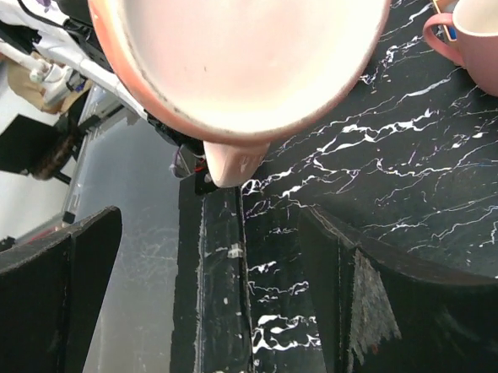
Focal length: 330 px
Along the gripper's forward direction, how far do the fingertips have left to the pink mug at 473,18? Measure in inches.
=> 9.1 inches
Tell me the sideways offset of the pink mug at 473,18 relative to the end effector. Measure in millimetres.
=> Right by 249 millimetres
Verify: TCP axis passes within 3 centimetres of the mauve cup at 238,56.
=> No
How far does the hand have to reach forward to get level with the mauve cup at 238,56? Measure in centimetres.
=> 0.6 centimetres
